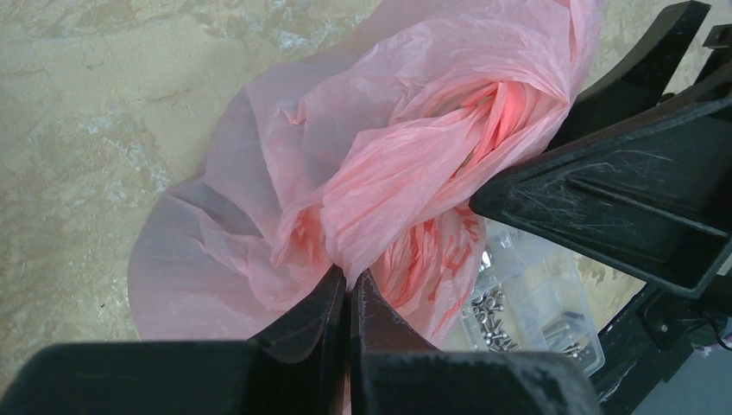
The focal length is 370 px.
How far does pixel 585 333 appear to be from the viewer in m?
0.411

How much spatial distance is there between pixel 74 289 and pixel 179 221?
8.8 cm

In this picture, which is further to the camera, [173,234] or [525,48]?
[173,234]

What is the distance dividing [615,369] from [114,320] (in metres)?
0.542

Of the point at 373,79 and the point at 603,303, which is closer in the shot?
the point at 373,79

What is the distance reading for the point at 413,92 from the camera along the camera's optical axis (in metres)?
0.147

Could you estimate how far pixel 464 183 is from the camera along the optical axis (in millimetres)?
140

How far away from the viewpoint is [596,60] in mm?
436

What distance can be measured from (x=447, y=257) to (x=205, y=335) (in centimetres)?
23.3

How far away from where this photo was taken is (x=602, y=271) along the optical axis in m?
0.452

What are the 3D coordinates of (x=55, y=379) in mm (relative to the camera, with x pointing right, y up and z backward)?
(-27, -14, -31)

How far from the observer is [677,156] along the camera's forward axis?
0.124 meters

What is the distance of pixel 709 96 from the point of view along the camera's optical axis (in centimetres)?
11.2

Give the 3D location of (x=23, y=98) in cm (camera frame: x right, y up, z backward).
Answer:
(-25.0, 8.0, -26.4)

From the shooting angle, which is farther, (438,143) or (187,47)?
(187,47)

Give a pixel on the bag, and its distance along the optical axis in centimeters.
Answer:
(388,164), 13.0 centimeters

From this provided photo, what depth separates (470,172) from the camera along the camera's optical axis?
0.139 m

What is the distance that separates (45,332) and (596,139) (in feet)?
1.218
